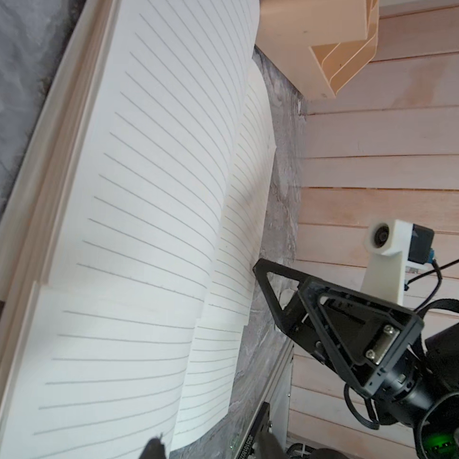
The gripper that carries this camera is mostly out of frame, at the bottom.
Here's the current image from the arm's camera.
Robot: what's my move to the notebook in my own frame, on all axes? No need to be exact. Left 4 centimetres, then up 3 centimetres, then forward 7 centimetres.
